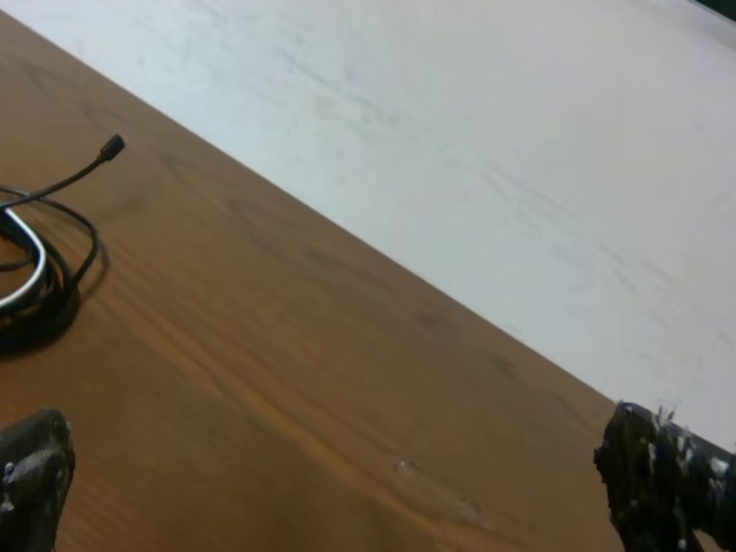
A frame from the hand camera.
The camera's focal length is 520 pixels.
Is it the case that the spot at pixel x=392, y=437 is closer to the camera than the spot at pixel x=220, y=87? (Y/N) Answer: Y
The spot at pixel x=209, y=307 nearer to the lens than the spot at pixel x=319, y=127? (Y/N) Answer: Y
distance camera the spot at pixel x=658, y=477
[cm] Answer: About 8.3 centimetres
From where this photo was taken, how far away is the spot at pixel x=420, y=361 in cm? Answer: About 47.6 centimetres
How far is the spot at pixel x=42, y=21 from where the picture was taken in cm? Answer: About 65.1 centimetres
